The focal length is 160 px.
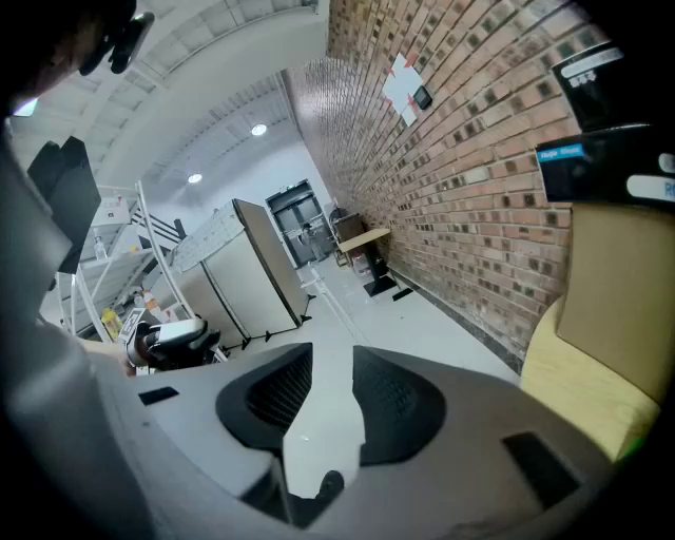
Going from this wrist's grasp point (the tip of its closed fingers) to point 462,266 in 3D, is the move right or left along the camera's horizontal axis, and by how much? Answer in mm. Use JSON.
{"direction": "right", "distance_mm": 753}

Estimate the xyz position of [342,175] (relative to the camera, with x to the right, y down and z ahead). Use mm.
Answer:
(164, -1594, 2539)

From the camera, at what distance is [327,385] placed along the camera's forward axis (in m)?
0.98

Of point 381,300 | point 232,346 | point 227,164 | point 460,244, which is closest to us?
point 460,244

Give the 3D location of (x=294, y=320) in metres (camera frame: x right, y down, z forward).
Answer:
(-0.475, 0.659, 1.913)

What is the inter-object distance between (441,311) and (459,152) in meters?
1.17

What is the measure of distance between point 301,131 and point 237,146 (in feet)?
8.82

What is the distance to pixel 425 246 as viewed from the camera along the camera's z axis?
3.611ft

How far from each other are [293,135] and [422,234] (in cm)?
653.2

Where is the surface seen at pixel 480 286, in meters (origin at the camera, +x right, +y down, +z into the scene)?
(0.787, 0.101, 0.669)

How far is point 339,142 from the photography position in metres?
1.83

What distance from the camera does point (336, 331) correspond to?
5.128 ft

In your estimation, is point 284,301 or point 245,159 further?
point 245,159

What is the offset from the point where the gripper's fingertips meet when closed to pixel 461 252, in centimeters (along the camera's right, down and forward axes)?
(71.8, -13.5, 63.5)

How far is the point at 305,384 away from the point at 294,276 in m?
2.47

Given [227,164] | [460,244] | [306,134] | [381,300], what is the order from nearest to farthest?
[460,244]
[381,300]
[306,134]
[227,164]

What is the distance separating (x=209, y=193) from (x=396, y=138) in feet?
24.06

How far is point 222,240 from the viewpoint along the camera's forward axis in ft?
5.46

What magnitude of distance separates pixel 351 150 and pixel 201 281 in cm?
254.1

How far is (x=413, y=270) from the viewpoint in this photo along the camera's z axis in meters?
1.49

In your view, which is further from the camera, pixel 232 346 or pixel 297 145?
pixel 297 145

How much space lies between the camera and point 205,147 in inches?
149.89

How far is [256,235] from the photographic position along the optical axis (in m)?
1.78

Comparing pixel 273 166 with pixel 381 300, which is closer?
pixel 381 300

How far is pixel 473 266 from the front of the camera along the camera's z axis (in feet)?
2.24

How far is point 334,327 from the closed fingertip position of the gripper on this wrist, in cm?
165.2

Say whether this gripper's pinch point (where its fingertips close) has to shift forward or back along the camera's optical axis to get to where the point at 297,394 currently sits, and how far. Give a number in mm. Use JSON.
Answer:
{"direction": "back", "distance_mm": 24}
